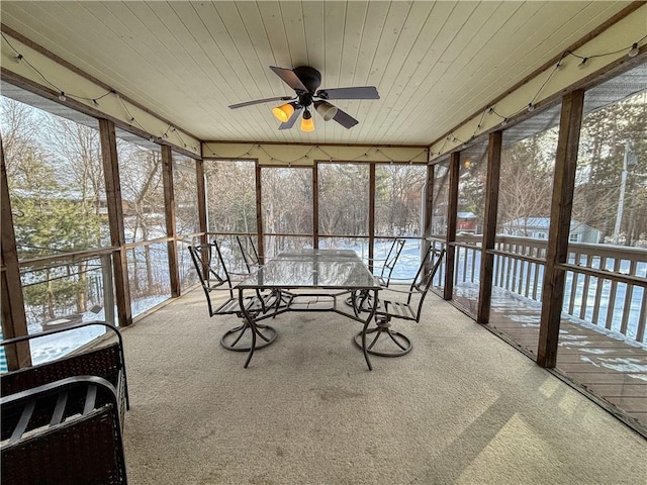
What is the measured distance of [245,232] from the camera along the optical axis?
499cm

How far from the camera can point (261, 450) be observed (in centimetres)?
143

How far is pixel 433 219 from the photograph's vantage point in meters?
4.72

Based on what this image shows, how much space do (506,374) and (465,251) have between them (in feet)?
6.98

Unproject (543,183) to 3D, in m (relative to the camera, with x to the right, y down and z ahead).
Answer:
(2.22, -0.60, 2.53)

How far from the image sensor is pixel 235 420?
1637 millimetres

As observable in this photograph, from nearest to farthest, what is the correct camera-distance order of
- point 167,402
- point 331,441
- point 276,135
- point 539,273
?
point 331,441, point 167,402, point 539,273, point 276,135

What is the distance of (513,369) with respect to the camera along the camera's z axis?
222 cm

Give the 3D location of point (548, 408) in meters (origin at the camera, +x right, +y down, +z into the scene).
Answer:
(1.59, 1.17, 1.77)

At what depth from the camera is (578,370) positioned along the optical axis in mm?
2199

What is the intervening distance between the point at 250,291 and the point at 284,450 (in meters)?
3.34

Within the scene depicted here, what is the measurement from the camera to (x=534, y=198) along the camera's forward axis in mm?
2660

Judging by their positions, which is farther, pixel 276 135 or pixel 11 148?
pixel 276 135

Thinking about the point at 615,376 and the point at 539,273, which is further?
the point at 539,273

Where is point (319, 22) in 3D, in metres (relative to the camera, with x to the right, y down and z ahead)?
(-0.02, -1.52, 1.73)

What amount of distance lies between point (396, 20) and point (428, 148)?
343cm

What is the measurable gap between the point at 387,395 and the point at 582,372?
1.78 meters

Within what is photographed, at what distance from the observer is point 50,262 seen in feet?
7.22

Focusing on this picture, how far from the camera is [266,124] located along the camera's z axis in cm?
386

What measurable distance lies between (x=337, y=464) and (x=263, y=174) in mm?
4500

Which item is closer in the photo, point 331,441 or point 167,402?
point 331,441

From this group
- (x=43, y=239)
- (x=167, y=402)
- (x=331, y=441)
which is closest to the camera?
(x=331, y=441)

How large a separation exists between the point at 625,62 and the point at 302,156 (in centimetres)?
402
